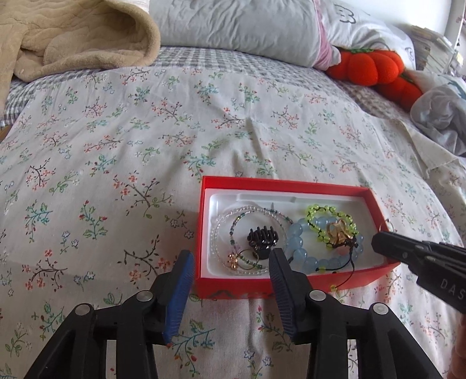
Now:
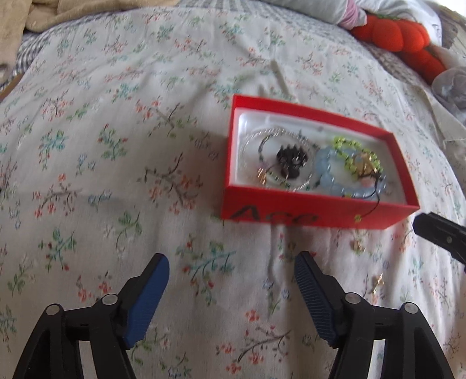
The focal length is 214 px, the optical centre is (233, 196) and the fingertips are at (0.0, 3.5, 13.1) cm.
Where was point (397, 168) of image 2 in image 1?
[375, 224]
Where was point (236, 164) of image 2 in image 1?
[207, 251]
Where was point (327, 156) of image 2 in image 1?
[299, 231]
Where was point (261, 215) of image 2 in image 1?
[236, 296]
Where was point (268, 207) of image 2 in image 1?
[241, 291]
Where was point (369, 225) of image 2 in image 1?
[350, 285]
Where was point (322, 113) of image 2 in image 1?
[294, 184]
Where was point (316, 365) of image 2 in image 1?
out of view
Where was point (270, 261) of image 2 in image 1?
[250, 333]
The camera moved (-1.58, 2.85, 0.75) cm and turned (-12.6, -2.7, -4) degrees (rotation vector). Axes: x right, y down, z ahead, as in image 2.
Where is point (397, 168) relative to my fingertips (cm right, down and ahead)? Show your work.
Match in image 1: (375, 224)
Lens distortion: too large to triangulate
Estimated depth ≈ 17.3 cm
Right of the camera ≈ 17.0 cm
Down from the camera ≈ -2.9 cm
From the fingertips = (right, down, depth) - fingertips = (17.0, -2.9, 17.3) - (0.0, 3.5, 13.1) = (17.0, -6.4, 4.2) cm
Would closing now pinch that exact spot? no
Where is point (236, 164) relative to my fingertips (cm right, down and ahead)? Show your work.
Match in image 1: (207, 251)
Lens distortion: small
Corrected for the turn = (207, 251) rotated by (12.6, 2.7, 4) degrees = (216, 201)
Parallax in y = 201 - 164 = 37 px
Pixels from centre = 201 - 196 = 5 px
Depth = (focal length · move down - pixels from centre · move ahead) / parallax = (214 · 2.85 - 5 · 0.75) / 37 = (609.9 - 3.75) / 37 = 606.15 / 37 = 16.4 cm
Right of the camera = (x - centre x) · depth / focal length = (236 - 233) · 16.4 / 214 = 0.2 cm
Down from the camera = (y - centre y) · depth / focal length = (164 - 196) · 16.4 / 214 = -2.5 cm
From the fingertips = (right, down, depth) - fingertips = (0.2, -2.5, 16.4) - (0.0, 3.5, 13.1) = (0.2, -6.0, 3.3) cm
Would closing now pinch that exact spot? no
